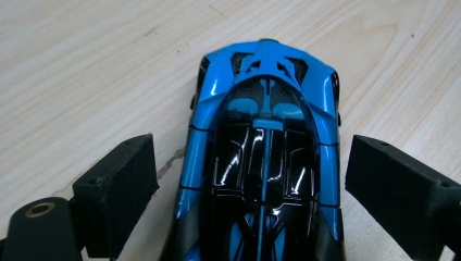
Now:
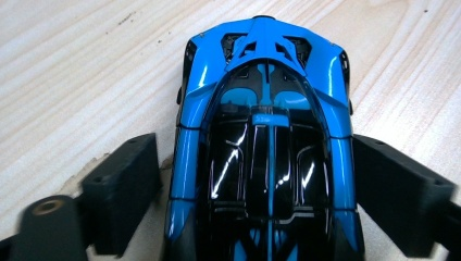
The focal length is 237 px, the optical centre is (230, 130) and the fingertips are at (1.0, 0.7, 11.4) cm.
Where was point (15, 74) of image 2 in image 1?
[55, 73]
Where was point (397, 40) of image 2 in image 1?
[386, 59]
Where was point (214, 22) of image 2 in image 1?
[227, 37]
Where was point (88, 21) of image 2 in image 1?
[119, 32]
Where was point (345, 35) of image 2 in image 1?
[340, 53]
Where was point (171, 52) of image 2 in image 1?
[188, 61]
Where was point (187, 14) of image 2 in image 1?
[203, 30]
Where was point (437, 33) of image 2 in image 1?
[422, 54]
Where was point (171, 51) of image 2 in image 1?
[188, 60]
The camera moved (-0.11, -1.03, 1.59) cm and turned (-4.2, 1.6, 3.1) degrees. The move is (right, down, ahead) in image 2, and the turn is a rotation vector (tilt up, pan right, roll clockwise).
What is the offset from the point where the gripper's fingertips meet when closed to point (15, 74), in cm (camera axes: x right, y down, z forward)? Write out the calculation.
Match in image 1: (55, 73)
Lens distortion: small
With the camera's turn undone = (55, 73) rotated by (4.2, -1.6, -3.1) degrees = (38, 63)
Shift in x = 38 - 15 = 23 px
Pixels from centre = 38 - 230 = -192 px
Depth = (focal length · move right - pixels from centre · move ahead) / shift = (237 · (-0.11) - (-192) · 1.59) / 23 = (-26.07 - (-305.28)) / 23 = 279.21 / 23 = 12.1 cm
Right of the camera = (x - centre x) · depth / focal length = (15 - 230) · 12.1 / 237 = -11.0 cm
Down from the camera = (y - centre y) · depth / focal length = (74 - 130) · 12.1 / 237 = -2.9 cm
Offset = (right, down, depth) - fingertips = (-11.0, -2.9, 12.1) - (1.0, 0.7, 11.4) = (-12.0, -3.6, 0.7) cm
Between the fingers? no
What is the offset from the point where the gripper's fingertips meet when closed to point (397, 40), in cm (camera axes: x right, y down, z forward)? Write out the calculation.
Match in image 1: (386, 59)
Lens distortion: small
With the camera's turn undone = (386, 59) rotated by (4.2, -1.6, -3.1) degrees = (376, 33)
Shift in x = 376 - 397 = -21 px
Pixels from centre = 376 - 230 = 146 px
Depth = (focal length · move right - pixels from centre · move ahead) / shift = (237 · (-0.11) - 146 · 1.59) / (-21) = (-26.07 - 232.14) / (-21) = -258.21 / (-21) = 12.3 cm
Right of the camera = (x - centre x) · depth / focal length = (397 - 230) · 12.3 / 237 = 8.7 cm
Down from the camera = (y - centre y) · depth / focal length = (40 - 130) · 12.3 / 237 = -4.7 cm
Offset = (right, down, depth) - fingertips = (8.7, -4.7, 12.3) - (1.0, 0.7, 11.4) = (7.7, -5.4, 0.9) cm
Between the fingers? no
